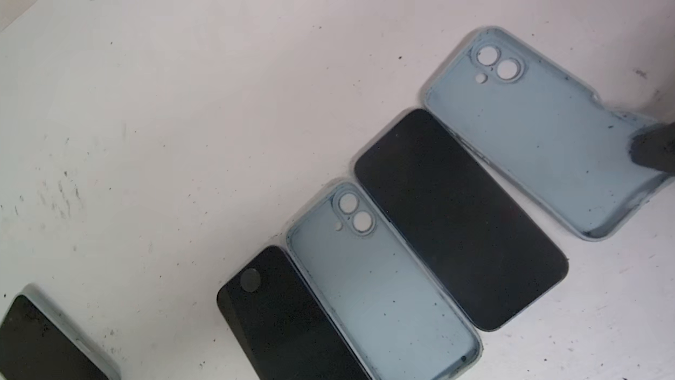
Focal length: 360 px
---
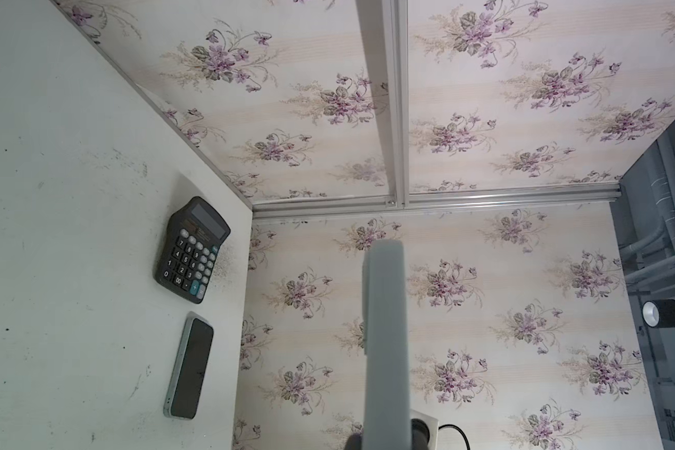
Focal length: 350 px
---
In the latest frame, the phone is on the left.
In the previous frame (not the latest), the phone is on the right.
